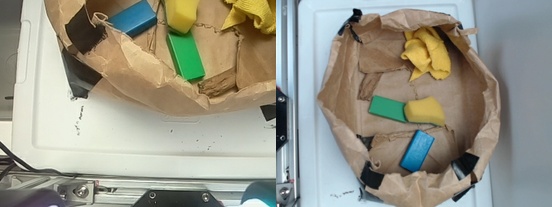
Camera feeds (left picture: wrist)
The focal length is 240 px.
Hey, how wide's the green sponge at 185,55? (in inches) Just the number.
1.2

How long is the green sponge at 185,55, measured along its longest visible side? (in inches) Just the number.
2.3

